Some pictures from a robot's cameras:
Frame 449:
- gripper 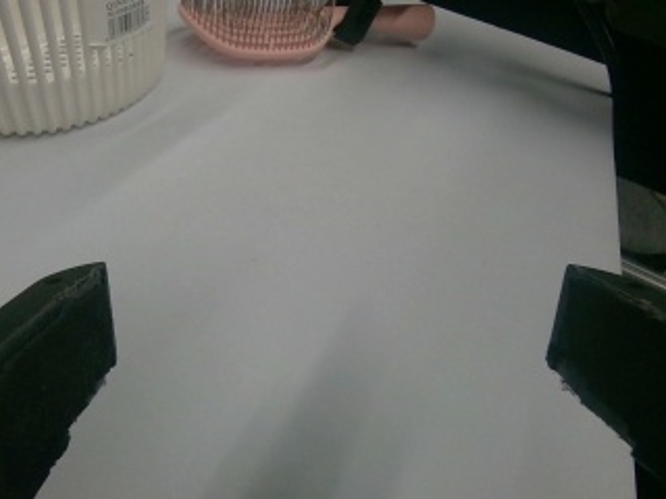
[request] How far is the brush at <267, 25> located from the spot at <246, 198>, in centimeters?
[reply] 19 cm
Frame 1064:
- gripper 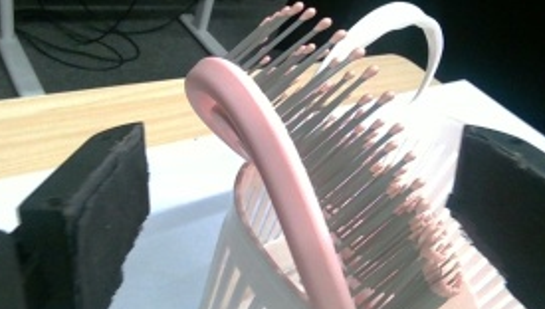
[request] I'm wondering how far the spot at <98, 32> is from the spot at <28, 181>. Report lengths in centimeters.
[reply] 158 cm
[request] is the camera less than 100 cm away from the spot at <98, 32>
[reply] no
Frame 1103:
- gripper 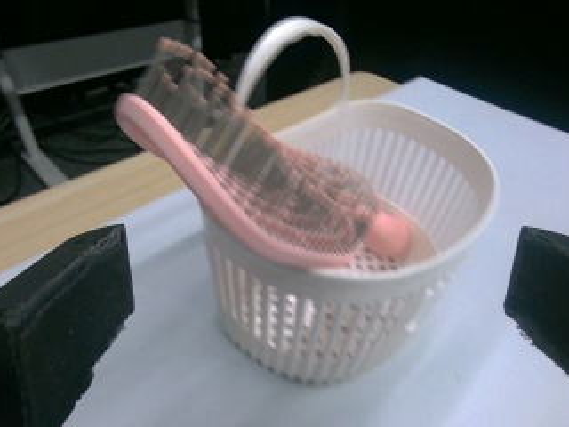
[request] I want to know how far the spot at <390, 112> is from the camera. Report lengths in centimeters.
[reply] 25 cm
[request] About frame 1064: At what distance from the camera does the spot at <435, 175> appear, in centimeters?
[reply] 25 cm
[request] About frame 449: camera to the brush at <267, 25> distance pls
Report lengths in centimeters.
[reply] 35 cm
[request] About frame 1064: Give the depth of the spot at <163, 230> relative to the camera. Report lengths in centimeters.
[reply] 25 cm
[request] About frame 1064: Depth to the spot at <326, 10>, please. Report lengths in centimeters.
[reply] 154 cm
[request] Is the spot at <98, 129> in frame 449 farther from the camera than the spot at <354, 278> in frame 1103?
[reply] yes
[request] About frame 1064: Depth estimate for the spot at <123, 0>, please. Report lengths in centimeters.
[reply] 188 cm
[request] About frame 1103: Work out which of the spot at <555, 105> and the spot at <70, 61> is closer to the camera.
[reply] the spot at <555, 105>
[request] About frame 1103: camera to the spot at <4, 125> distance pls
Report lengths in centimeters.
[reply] 156 cm
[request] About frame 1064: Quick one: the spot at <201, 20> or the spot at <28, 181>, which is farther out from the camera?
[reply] the spot at <201, 20>
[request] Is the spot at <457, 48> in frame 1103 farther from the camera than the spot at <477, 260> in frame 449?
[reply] yes
